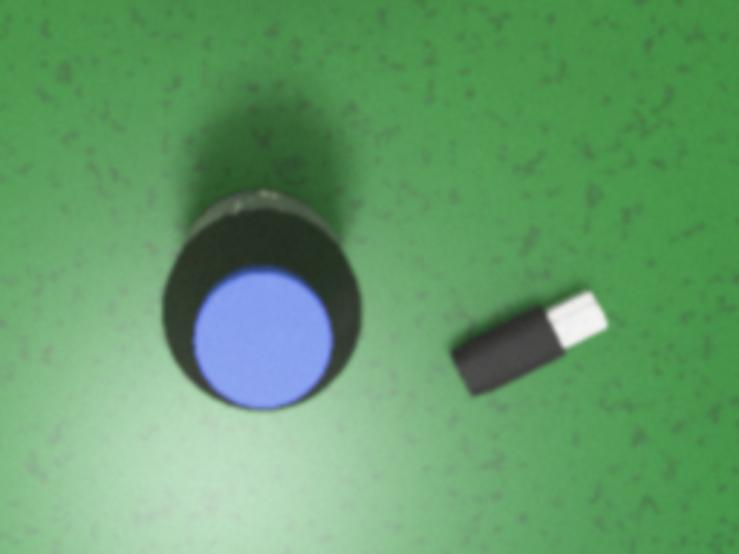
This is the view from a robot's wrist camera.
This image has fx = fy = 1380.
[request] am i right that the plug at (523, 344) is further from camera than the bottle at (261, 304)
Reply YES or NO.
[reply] YES.
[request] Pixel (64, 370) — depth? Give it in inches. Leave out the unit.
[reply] 17.1
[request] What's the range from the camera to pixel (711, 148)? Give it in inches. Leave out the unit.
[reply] 17.4
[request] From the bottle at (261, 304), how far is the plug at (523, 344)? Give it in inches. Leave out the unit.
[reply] 5.8
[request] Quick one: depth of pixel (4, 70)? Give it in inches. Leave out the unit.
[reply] 16.5
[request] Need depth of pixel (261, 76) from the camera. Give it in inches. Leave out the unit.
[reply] 16.8
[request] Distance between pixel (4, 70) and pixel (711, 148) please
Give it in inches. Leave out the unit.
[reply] 8.8
